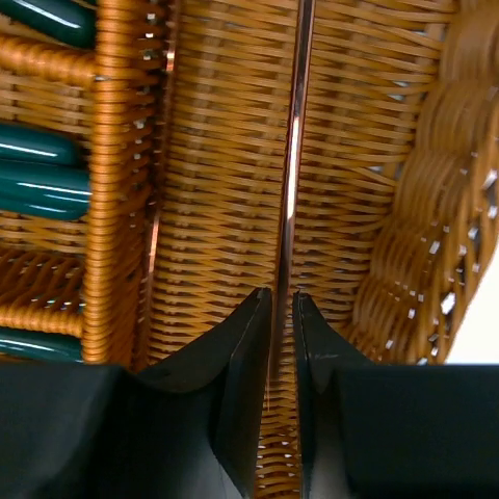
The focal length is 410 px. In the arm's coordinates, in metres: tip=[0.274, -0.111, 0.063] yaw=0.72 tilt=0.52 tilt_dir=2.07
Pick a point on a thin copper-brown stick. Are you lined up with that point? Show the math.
Thin copper-brown stick: pixel (306, 15)
Spot straight below the gripper: (271, 255)
Gap right in the picture ~ 0.016 m
Gap up in the picture ~ 0.098 m
Picture right, in the arm's axes = (cos(yaw), sin(yaw)) = (cos(0.72), sin(0.72)) = (0.752, 0.659)
Picture up, in the arm's axes = (-sin(yaw), cos(yaw)) = (-0.659, 0.752)
Move = gap right * picture right + gap up * picture up = 0.016 * (0.752, 0.659) + 0.098 * (-0.659, 0.752) = (-0.053, 0.084) m
Goal = tip + move = (0.274, -0.111) + (-0.053, 0.084) = (0.221, -0.027) m
Length of the move = sqrt((-0.053)**2 + 0.084**2) = 0.099 m
Lined up (within 0.02 m)? 0.099 >= 0.02, so no
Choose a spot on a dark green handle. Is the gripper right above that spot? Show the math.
Dark green handle: pixel (37, 189)
Spot straight below the gripper: (271, 255)
Gap right in the picture ~ -0.087 m
Gap up in the picture ~ 0.037 m
Picture right, in the arm's axes = (cos(yaw), sin(yaw)) = (cos(0.72), sin(0.72)) = (0.752, 0.659)
Picture up, in the arm's axes = (-sin(yaw), cos(yaw)) = (-0.659, 0.752)
Move = gap right * picture right + gap up * picture up = -0.087 * (0.752, 0.659) + 0.037 * (-0.659, 0.752) = (-0.090, -0.030) m
Goal = tip + move = (0.274, -0.111) + (-0.090, -0.030) = (0.184, -0.141) m
Length of the move = sqrt((-0.090)**2 + (-0.030)**2) = 0.095 m
Lined up (within 0.02 m)? 0.095 >= 0.02, so no
